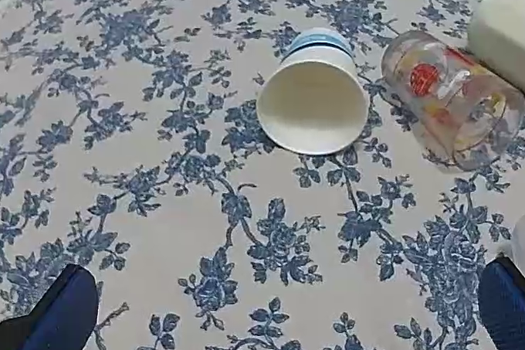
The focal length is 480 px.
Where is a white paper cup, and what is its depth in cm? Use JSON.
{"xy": [313, 103], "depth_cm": 30.9}
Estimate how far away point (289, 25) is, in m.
0.465
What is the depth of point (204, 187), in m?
0.299
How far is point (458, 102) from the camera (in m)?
0.289
